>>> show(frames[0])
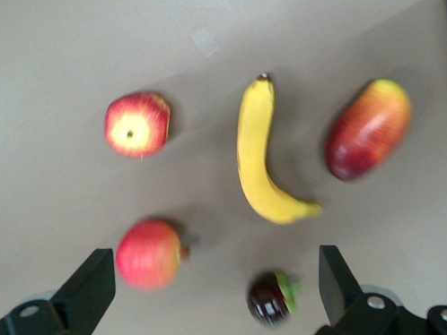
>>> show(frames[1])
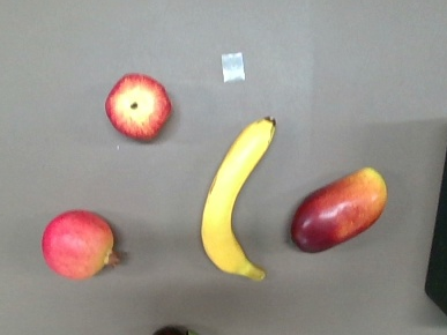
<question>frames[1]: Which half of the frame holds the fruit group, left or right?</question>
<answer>Right</answer>
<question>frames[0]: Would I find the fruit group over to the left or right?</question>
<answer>Left</answer>
